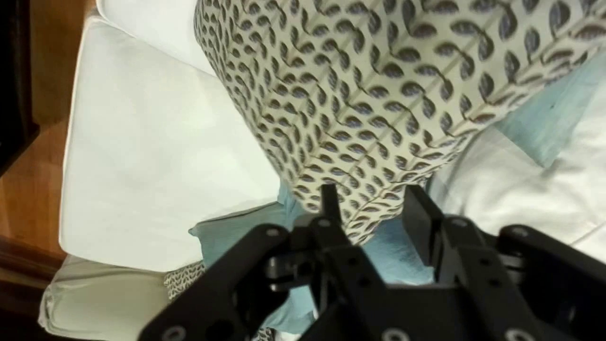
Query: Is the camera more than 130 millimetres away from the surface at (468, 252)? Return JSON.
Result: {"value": false}
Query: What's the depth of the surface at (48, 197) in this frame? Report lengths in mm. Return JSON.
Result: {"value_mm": 1741}
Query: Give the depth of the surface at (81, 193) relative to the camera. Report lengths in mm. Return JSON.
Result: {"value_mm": 951}
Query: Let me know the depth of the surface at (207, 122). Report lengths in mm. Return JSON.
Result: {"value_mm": 761}
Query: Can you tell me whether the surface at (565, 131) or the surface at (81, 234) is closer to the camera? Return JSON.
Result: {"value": "surface at (565, 131)"}
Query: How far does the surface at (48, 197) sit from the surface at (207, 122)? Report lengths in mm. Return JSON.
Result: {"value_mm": 1471}
